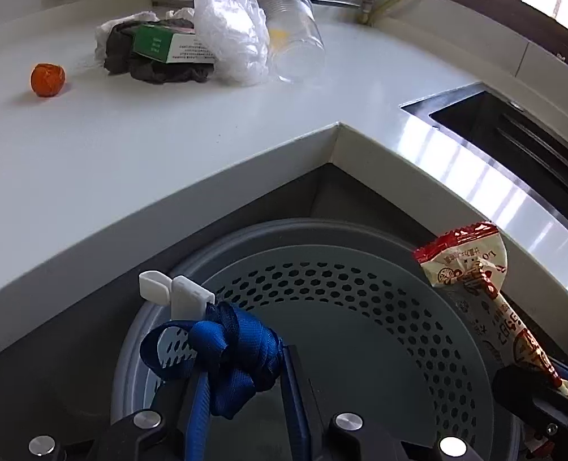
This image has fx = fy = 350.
d_depth(pixel (455, 80), pixel (5, 69)):
21.0 centimetres.
d_depth(pixel (247, 262), pixel (182, 139)):
5.5 centimetres.
d_depth(pixel (453, 225), pixel (197, 459)):
15.6 centimetres.
pixel (453, 225) to pixel (182, 139) dist:
18.8 centimetres.
